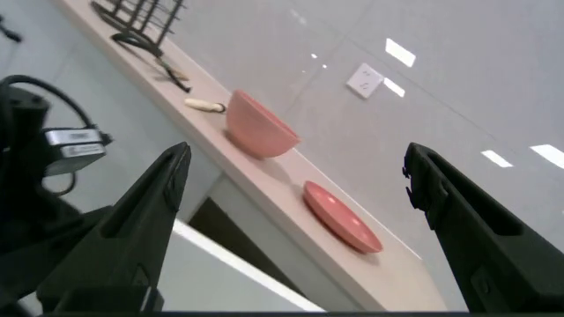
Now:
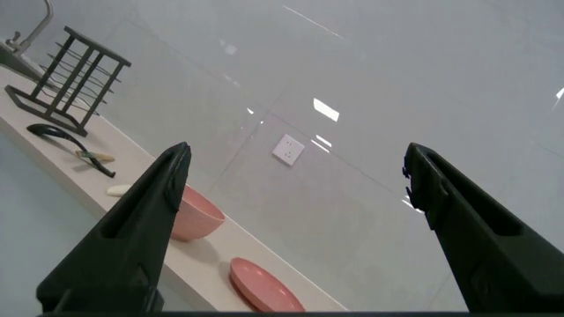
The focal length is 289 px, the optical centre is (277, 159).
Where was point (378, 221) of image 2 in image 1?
[463, 165]
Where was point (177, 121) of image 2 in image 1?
[246, 48]
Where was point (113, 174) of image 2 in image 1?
[188, 90]
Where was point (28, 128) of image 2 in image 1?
[112, 37]
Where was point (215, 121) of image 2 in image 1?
[285, 47]
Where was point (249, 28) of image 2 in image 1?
out of view
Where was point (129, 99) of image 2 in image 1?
[199, 25]
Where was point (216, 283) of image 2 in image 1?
[292, 201]
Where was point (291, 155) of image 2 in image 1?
[367, 87]
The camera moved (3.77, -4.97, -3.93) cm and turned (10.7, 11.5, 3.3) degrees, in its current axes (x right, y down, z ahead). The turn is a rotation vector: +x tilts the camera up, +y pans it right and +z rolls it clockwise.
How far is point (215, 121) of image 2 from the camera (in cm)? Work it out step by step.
Same point in image 1: (285, 47)
Lens distortion: small
Corrected for the turn = (285, 47) rotated by (-10.7, -11.5, -3.3) degrees = (223, 106)
Disparity in y = 106 - 121 = -15 px
Pixels from centre = 106 - 159 = -53 px
Depth = (focal length * move down - pixels from centre * move ahead) / disparity = (289 * (-4.97) - (-53) * (-3.93)) / (-15) = (-1436.33 - 208.29) / (-15) = -1644.62 / (-15) = 109.6 cm
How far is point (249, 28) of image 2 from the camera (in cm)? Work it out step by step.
Same point in image 1: out of view, so can't triangulate
Estimated depth: about 113.7 cm
